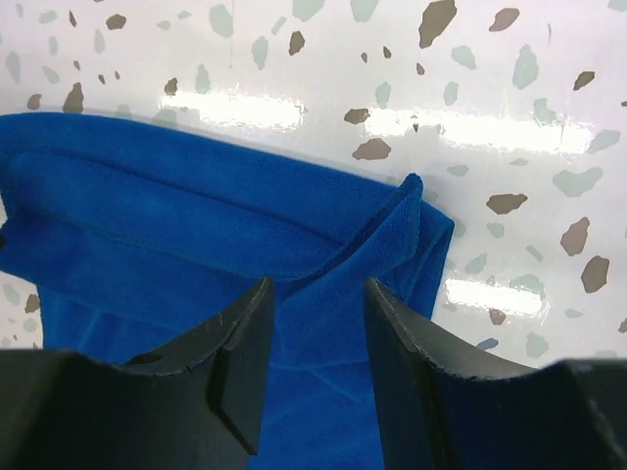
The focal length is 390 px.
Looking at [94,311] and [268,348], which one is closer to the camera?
[268,348]

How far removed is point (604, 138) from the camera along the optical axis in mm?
188

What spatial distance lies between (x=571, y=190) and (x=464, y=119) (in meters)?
0.066

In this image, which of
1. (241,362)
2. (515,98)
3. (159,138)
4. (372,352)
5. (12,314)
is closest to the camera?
(241,362)

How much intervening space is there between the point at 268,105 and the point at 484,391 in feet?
0.682

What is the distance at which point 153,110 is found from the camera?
0.240 metres

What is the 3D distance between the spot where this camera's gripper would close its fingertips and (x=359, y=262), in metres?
0.058

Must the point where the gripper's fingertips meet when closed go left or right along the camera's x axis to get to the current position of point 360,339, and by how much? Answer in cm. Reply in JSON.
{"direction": "right", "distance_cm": 2.4}

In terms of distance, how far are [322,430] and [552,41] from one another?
0.263 metres

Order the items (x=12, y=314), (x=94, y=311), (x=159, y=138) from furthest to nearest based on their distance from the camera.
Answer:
1. (x=12, y=314)
2. (x=94, y=311)
3. (x=159, y=138)

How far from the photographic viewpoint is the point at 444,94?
0.200 meters

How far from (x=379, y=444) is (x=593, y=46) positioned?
0.256 meters

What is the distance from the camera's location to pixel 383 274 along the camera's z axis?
20.7cm

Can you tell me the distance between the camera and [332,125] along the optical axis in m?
0.217

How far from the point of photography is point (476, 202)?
20.9 cm

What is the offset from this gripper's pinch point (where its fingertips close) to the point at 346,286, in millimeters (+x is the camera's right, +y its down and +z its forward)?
(15, 6, 55)

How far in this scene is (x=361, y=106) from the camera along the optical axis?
21.1cm

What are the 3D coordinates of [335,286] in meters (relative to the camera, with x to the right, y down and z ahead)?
(0.008, 0.024, 0.205)

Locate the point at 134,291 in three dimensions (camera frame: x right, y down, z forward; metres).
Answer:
(-0.125, 0.034, 0.256)

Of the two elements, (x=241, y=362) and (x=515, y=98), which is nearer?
(x=241, y=362)

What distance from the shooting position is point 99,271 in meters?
0.263

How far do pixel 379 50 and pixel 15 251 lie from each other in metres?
0.267

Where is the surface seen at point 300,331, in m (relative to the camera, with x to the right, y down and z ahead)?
(-0.012, 0.050, 0.213)

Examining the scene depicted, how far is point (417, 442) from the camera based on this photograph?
6.9 cm

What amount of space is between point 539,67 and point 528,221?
0.077 meters

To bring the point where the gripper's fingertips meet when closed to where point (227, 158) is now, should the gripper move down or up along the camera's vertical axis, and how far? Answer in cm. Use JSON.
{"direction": "up", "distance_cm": 6.7}

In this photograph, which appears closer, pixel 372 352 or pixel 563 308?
pixel 372 352
